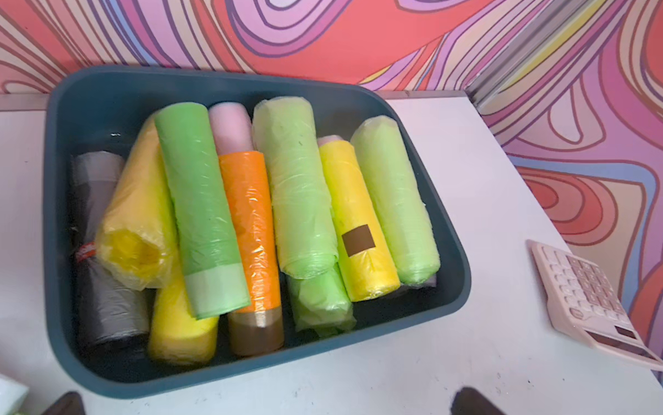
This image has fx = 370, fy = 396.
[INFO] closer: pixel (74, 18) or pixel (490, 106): Pixel (74, 18).
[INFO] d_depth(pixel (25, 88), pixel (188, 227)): 7.9 centimeters.
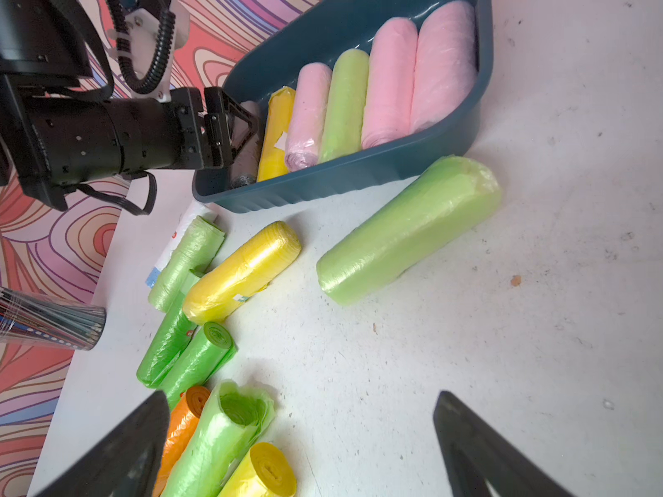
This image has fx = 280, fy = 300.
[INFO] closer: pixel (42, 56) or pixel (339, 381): Pixel (42, 56).
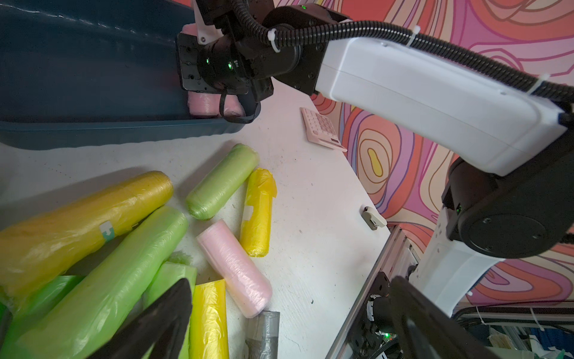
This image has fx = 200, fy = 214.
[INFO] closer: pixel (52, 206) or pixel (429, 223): Pixel (52, 206).
